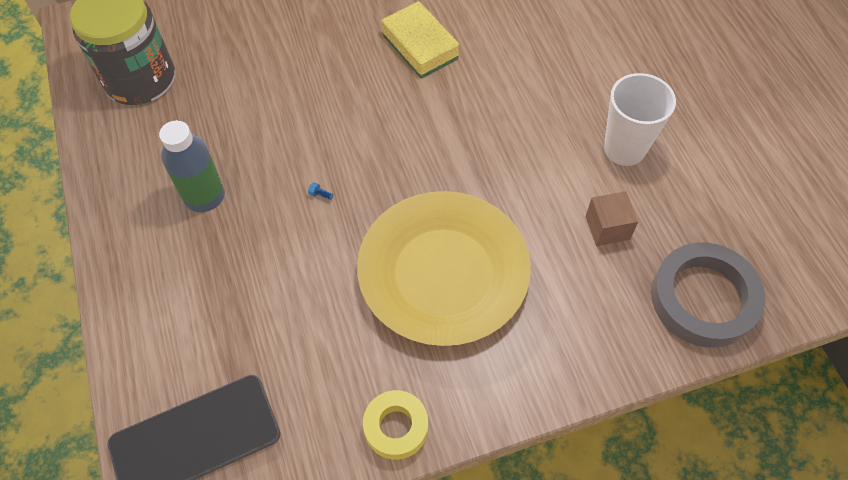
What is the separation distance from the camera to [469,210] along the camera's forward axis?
866 millimetres

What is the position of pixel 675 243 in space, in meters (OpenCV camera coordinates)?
(0.276, 0.004, 0.861)

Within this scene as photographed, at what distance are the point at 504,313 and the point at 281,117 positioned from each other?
0.37 metres

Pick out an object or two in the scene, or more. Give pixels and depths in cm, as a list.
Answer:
- jar [123, 48]: 87.6 cm
- phone [197, 435]: 75.4 cm

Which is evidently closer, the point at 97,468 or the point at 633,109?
the point at 633,109

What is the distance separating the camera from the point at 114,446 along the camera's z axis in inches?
29.50

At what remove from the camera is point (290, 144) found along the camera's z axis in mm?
931

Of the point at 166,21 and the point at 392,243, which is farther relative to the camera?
the point at 166,21

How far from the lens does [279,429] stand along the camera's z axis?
0.76 meters

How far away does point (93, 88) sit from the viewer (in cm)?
97.6

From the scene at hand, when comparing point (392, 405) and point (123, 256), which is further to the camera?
point (123, 256)

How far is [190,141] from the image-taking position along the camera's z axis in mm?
802

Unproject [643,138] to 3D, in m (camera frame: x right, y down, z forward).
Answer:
(0.239, -0.111, 0.853)

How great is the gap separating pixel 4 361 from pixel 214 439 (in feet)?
3.26

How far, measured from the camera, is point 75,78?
98.4 cm

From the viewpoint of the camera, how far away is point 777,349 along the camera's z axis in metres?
0.80

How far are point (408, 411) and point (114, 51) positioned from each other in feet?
1.69

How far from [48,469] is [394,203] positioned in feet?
3.15
